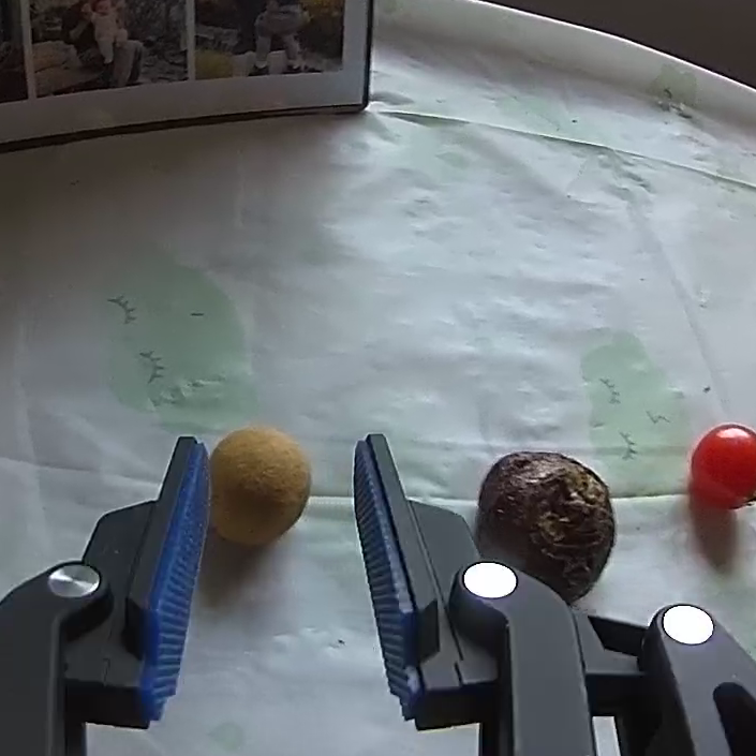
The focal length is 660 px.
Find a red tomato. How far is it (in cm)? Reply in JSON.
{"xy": [730, 458], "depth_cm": 16.0}
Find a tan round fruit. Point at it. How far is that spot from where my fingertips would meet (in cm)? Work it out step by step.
Where the fingertips would meet: at (279, 461), depth ≈ 13.1 cm
Tan round fruit: at (261, 472), depth ≈ 14.4 cm
Ahead = object depth - fingertip depth = 14.4 - 13.1 = 1.3 cm
Right of the fingertips ≈ -0.4 cm
Down from the fingertips ≈ 0.6 cm
Total distance = √(ahead² + right² + down²) = √(1.3² + (-0.4)² + 0.6²) = 1.5 cm
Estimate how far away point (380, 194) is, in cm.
25.1
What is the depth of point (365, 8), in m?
0.269
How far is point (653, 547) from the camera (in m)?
0.159
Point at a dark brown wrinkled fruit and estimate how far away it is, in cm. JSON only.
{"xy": [546, 516], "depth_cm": 14.2}
